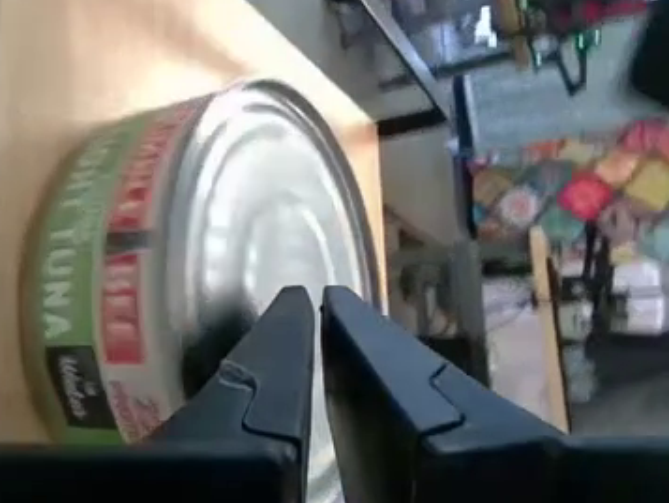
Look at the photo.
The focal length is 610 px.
Seen from the camera, the green-labelled tuna can located at (178, 286) lies at a depth of 0.09 m.
The surface at (420, 6) has a depth from the camera of 3.21 m.
From the lens, the surface at (392, 79) is about 3.79 m away.
The estimated distance from the surface at (591, 218) to the green-labelled tuna can located at (178, 286) is 4.56 m.
The camera is separated from the surface at (591, 218) by 4.30 m.
